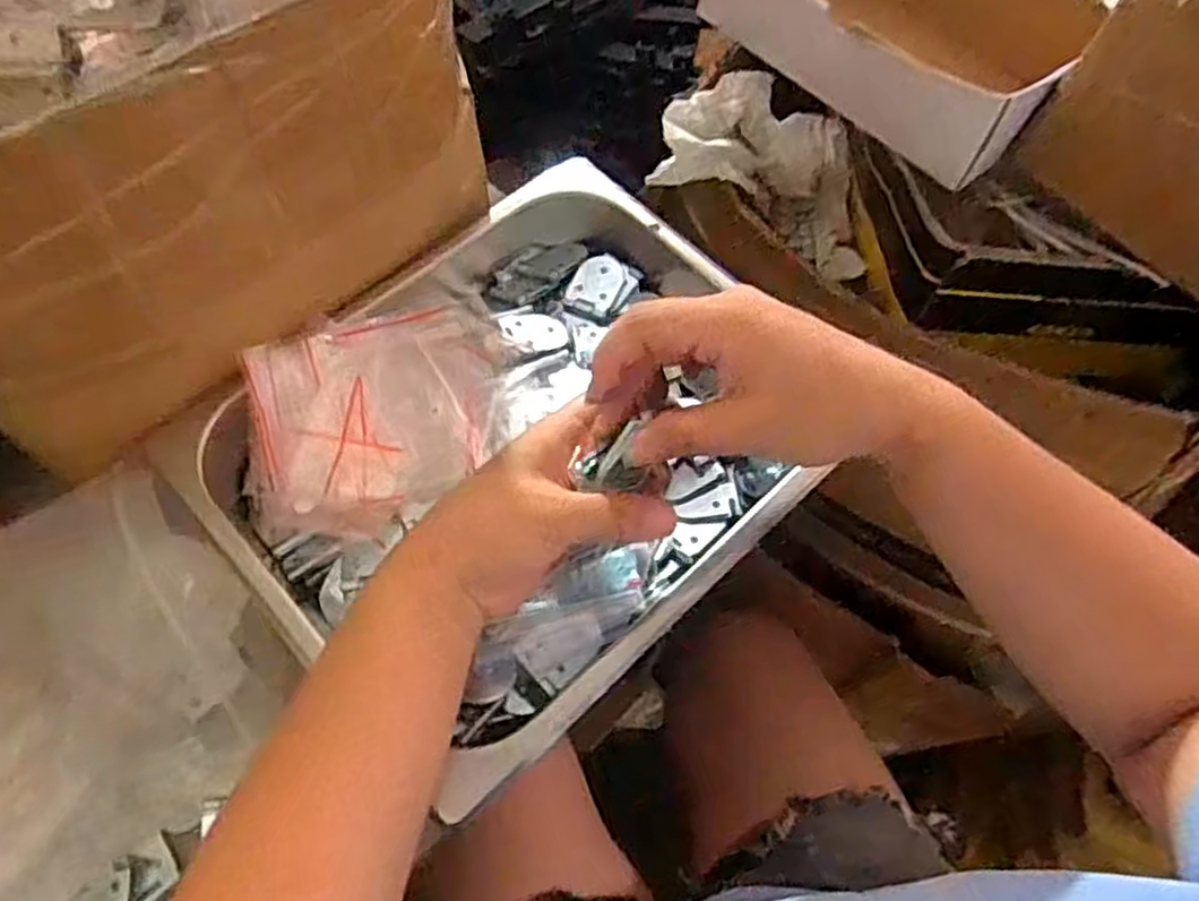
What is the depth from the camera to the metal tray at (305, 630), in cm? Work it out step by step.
Edges: (273, 618), (732, 280)
Physical size across the view ≈ 32.1 cm
Size in the image = √((732 - 273)² + (618 - 280)²) = 570 px
Focal length ≈ 840 px
Depth = focal length · physical size / size in the image = 840 · 32.1 / 570 = 47.3 cm
